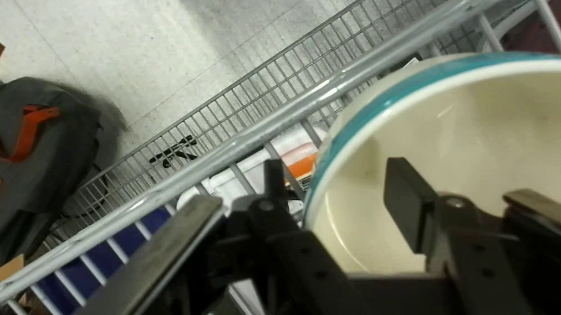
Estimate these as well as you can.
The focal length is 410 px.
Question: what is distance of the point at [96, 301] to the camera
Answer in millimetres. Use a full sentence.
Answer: The point at [96, 301] appears at a camera distance of 85 millimetres.

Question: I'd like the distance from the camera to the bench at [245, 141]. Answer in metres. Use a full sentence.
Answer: In camera coordinates, the bench at [245, 141] has a depth of 0.198 metres.

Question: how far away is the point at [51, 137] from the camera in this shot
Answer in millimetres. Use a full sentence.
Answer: The z-distance from the camera to the point at [51, 137] is 789 millimetres.

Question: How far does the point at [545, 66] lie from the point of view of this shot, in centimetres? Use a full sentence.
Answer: The estimated depth of the point at [545, 66] from the camera is 11.4 centimetres.

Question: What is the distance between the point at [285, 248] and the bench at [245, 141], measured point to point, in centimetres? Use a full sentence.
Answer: Measured in 3D, the distance from the point at [285, 248] to the bench at [245, 141] is 10.7 centimetres.

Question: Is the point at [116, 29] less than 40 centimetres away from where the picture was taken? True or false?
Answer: false

